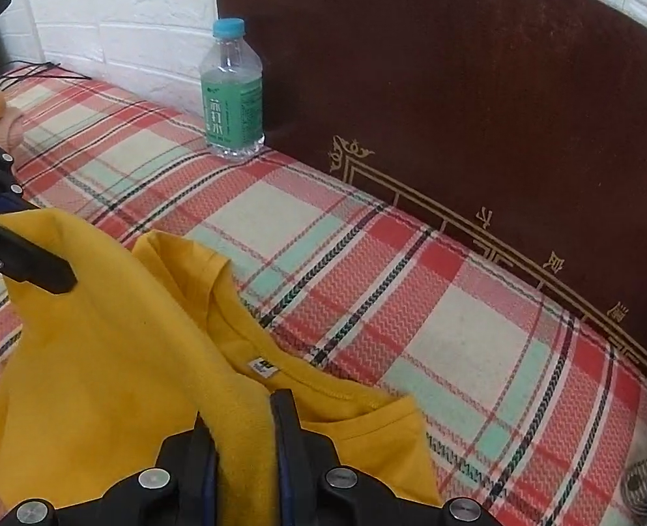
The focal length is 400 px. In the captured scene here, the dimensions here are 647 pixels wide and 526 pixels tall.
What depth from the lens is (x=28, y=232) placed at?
14.4cm

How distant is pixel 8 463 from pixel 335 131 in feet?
1.274

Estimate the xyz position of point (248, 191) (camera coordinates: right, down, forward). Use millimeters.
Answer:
(-69, -68, 373)

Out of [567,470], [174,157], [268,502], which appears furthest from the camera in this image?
[174,157]

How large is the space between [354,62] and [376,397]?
0.888ft

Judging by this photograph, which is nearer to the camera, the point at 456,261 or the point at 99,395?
the point at 99,395

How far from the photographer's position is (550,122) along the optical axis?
0.248 m

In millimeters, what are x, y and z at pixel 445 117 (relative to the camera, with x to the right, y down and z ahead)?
(103, -118, 304)

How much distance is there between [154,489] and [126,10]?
0.629 metres

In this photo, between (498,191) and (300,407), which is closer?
(300,407)

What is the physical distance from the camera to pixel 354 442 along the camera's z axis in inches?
8.52

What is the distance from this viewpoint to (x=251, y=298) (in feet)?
0.958

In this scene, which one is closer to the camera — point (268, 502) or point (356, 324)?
point (268, 502)

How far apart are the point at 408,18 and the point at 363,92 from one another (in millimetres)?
85

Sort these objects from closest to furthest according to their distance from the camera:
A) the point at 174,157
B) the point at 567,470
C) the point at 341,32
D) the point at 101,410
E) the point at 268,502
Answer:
the point at 268,502
the point at 101,410
the point at 567,470
the point at 341,32
the point at 174,157

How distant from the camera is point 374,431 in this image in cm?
22.1

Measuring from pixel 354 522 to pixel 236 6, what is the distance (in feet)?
1.419

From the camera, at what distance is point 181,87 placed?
1.661 ft

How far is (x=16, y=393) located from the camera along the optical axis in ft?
0.604

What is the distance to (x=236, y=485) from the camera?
0.265 feet

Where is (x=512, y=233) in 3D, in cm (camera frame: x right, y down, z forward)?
(16.4, -2.8, 32.0)

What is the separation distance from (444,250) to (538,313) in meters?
0.098

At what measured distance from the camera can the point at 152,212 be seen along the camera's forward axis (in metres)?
0.348
